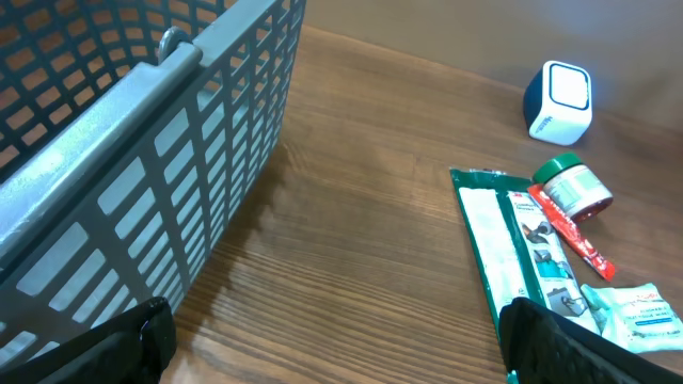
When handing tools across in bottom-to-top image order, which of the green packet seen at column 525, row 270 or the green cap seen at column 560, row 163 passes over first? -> the green packet
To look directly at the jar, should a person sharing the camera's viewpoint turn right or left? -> right
